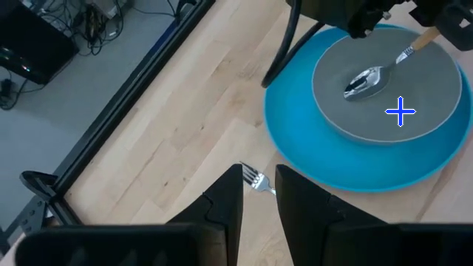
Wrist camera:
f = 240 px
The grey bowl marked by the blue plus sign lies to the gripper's right.
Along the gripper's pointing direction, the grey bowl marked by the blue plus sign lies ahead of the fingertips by 21.0cm.
